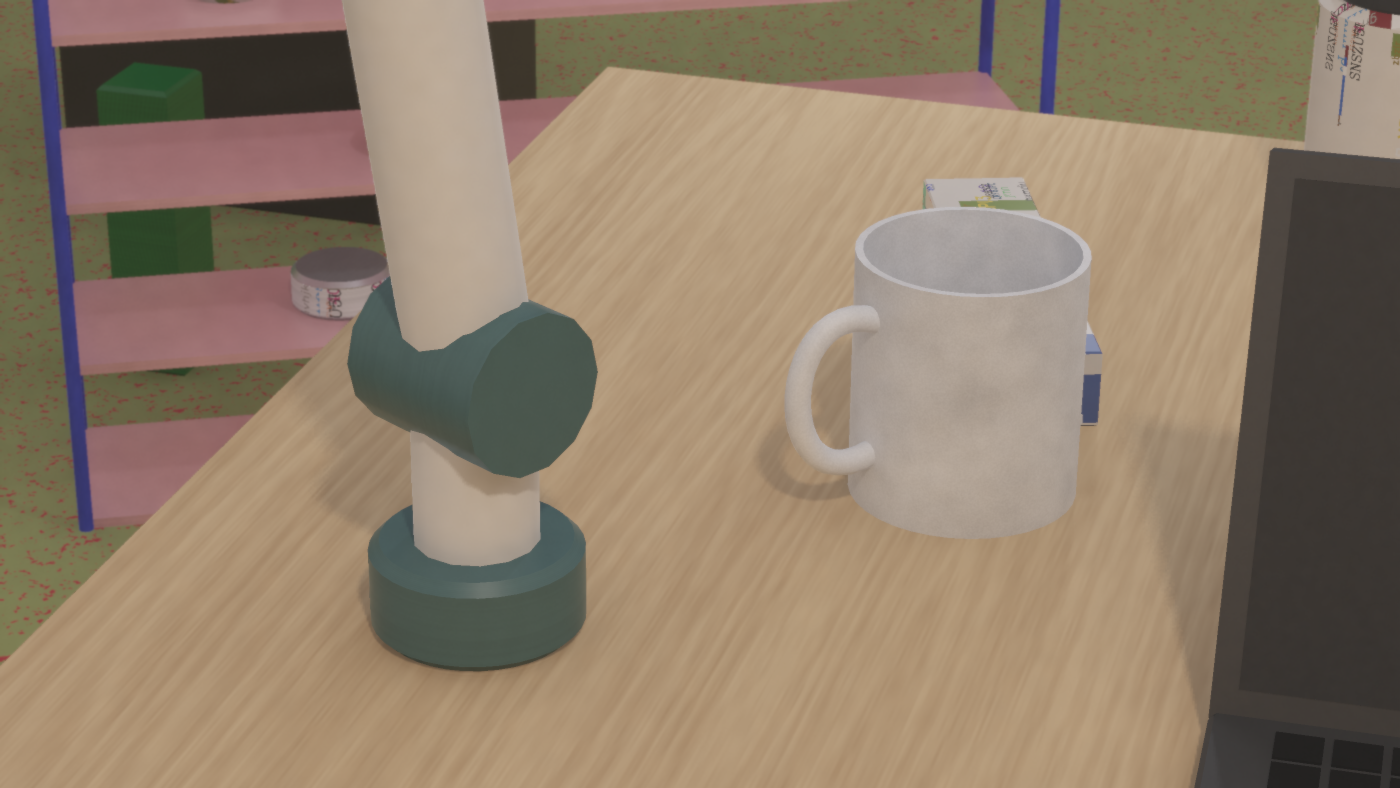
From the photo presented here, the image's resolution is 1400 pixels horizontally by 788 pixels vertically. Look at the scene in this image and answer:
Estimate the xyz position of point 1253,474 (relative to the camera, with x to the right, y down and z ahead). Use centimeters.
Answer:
(18.2, 2.7, 100.9)

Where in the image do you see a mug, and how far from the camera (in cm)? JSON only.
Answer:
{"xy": [957, 372], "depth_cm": 112.9}

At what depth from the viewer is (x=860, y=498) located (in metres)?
1.180

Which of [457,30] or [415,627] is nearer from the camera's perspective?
[457,30]

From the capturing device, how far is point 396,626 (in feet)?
3.496

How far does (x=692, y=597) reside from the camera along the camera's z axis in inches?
43.88

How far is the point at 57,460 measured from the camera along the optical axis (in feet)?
8.684

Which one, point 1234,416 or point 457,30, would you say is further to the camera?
point 1234,416

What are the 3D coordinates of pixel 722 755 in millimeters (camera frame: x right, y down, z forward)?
(7, 120, 1017)

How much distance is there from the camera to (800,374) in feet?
3.712

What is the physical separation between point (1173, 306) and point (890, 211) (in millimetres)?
163

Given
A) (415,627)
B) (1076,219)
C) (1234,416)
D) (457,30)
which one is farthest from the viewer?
(1076,219)

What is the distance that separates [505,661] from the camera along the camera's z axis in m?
1.061

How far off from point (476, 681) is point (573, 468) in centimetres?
16.7

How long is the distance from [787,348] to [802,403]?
0.180 metres

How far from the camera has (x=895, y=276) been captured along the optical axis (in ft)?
3.918

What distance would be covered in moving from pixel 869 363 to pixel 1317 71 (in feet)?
1.129

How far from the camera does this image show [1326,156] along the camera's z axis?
3.256 feet
